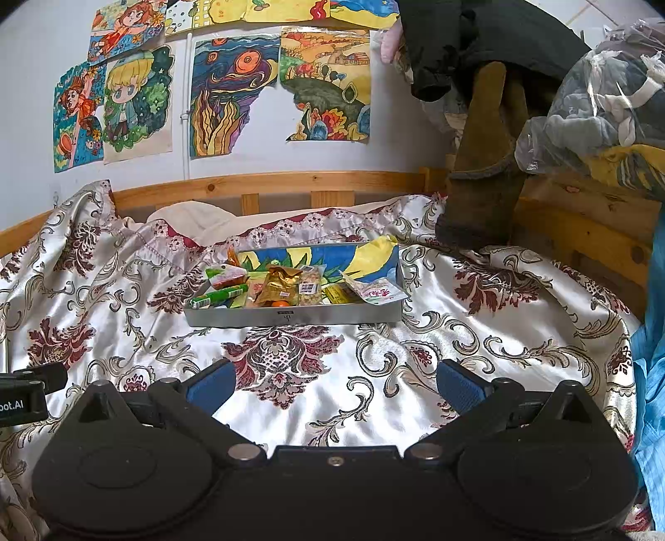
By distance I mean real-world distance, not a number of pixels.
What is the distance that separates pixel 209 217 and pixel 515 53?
0.788m

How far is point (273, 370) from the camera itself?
14.64 inches

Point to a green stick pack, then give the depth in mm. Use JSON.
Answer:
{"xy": [216, 296], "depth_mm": 527}

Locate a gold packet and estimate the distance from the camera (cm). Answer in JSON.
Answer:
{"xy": [279, 283], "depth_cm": 49.7}

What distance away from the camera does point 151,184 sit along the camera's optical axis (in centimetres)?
78.7

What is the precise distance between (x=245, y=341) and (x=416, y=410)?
255 millimetres

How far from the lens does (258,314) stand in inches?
17.88

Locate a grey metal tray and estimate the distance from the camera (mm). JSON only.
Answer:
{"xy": [290, 318], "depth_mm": 449}

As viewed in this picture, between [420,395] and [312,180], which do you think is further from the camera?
[312,180]

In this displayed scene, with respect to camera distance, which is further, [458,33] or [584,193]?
[458,33]

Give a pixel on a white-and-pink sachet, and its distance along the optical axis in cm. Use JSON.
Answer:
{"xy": [376, 291], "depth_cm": 44.8}

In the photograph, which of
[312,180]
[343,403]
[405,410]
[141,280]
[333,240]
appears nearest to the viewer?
[405,410]

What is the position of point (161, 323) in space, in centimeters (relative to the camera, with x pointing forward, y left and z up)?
(45.2, 28.7, -5.9)

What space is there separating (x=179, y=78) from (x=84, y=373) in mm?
828

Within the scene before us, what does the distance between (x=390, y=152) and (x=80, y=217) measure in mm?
865

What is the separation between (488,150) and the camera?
0.427 meters

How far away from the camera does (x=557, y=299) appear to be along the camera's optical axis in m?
0.311

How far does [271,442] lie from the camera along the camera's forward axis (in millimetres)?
271

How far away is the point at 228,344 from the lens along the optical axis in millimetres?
405

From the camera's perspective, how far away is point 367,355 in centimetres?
38.5

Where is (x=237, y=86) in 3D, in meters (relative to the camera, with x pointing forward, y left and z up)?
(0.718, 0.281, 0.569)
